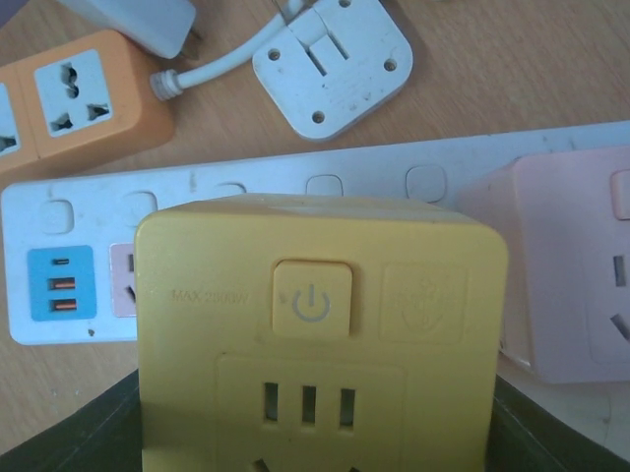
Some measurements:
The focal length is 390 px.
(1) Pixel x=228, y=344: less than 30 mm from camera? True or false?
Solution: false
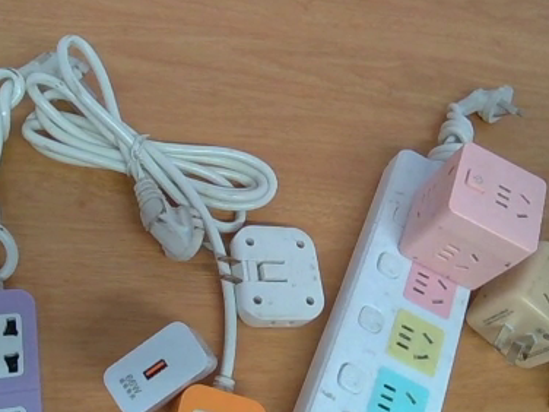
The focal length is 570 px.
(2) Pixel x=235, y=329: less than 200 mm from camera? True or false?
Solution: false
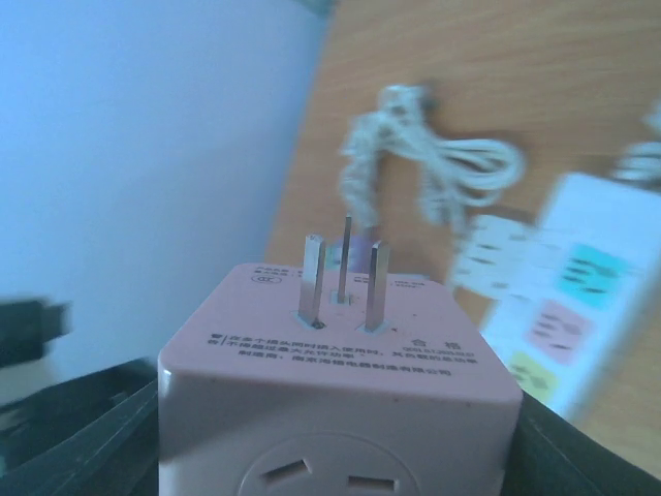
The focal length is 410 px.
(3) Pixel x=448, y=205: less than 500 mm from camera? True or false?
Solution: true
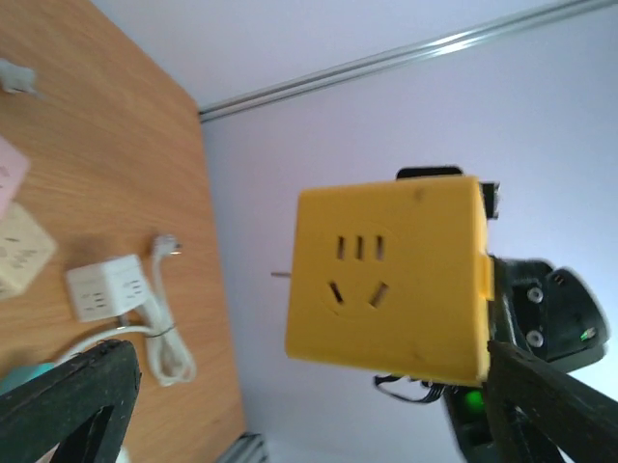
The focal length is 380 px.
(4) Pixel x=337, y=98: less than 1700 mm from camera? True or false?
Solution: true
